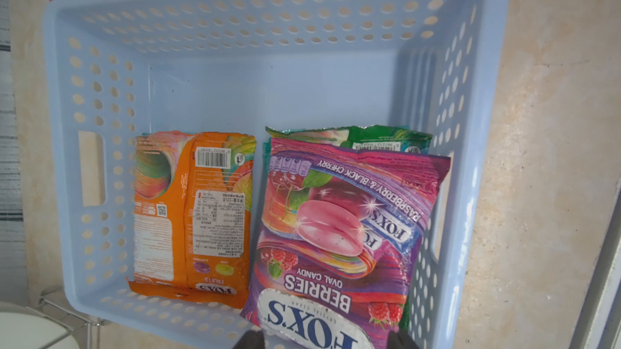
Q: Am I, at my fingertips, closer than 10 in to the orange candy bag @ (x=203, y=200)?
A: Yes.
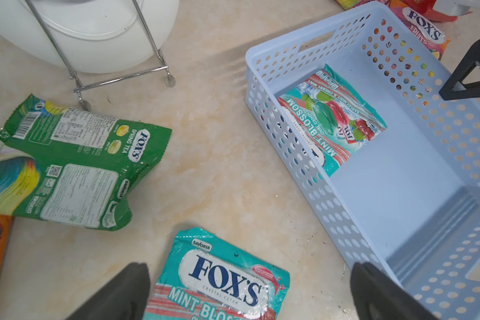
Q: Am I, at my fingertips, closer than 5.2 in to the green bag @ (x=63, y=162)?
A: No.
